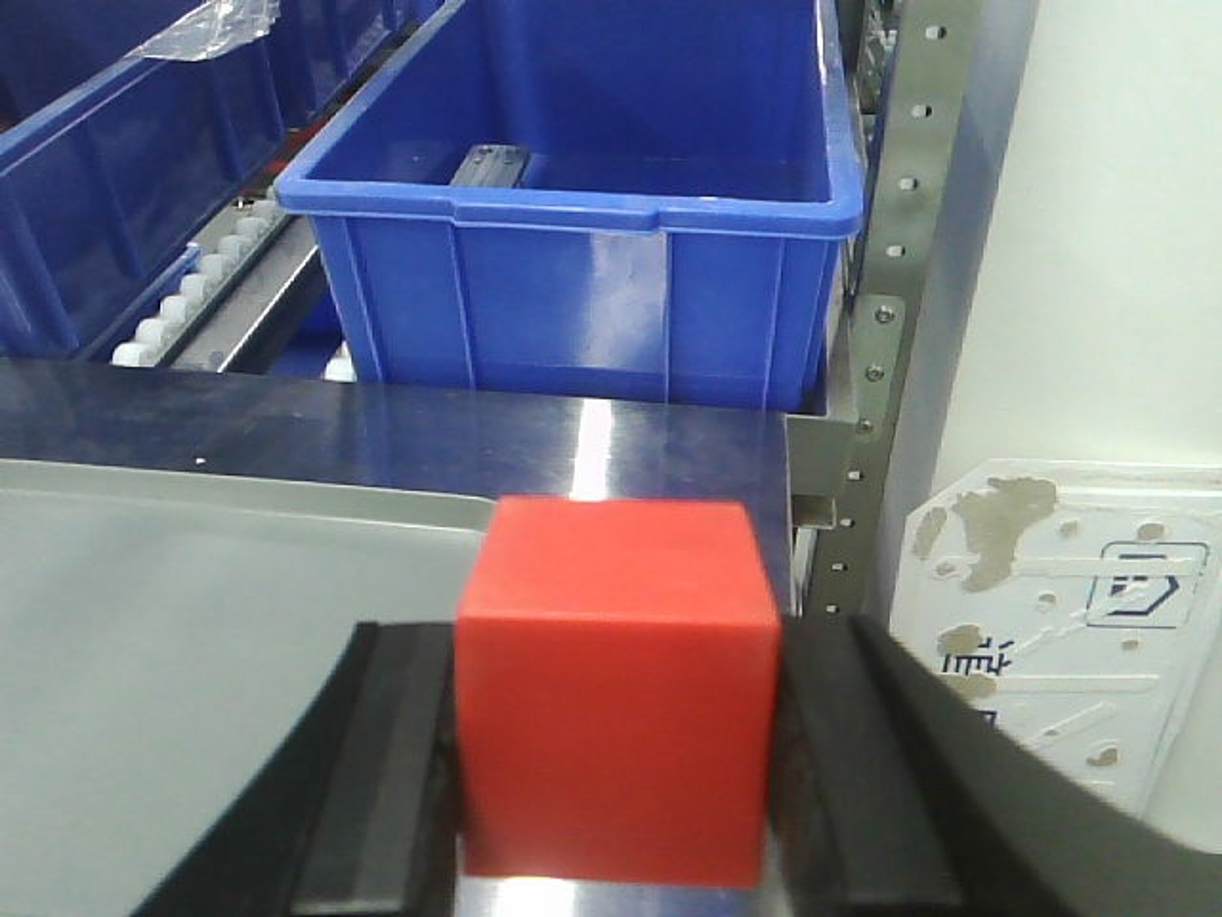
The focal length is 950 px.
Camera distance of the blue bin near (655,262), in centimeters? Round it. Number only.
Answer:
56
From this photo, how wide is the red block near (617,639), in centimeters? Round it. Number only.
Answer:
3
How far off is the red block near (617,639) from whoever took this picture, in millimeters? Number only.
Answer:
100
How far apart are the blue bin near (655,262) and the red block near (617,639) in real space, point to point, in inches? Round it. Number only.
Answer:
19
